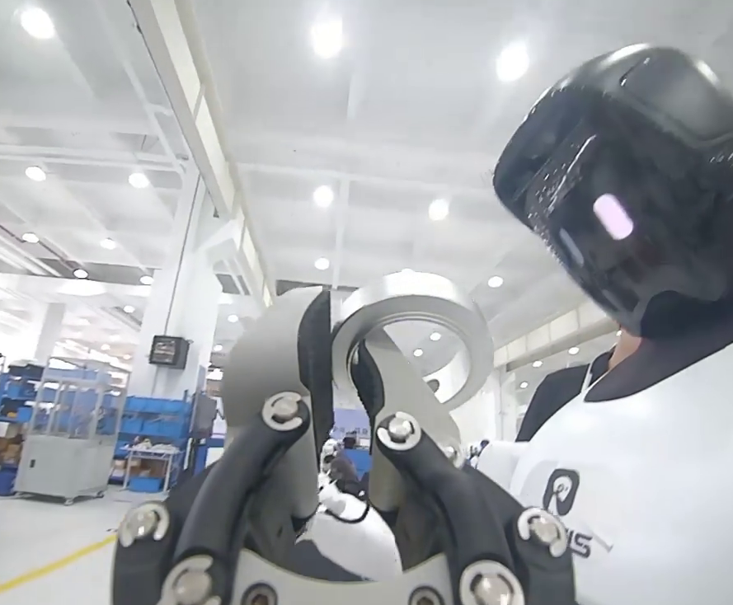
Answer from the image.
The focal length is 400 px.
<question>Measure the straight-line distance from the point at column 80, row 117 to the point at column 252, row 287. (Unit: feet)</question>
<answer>12.1</answer>
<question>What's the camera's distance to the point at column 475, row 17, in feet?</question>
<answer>12.8</answer>
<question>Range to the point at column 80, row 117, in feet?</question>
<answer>15.2</answer>
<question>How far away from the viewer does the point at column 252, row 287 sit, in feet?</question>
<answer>24.3</answer>
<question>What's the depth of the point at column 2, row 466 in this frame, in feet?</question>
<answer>15.9</answer>
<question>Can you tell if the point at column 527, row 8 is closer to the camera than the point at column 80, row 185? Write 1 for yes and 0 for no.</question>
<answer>1</answer>
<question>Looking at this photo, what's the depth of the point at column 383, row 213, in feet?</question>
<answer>21.0</answer>
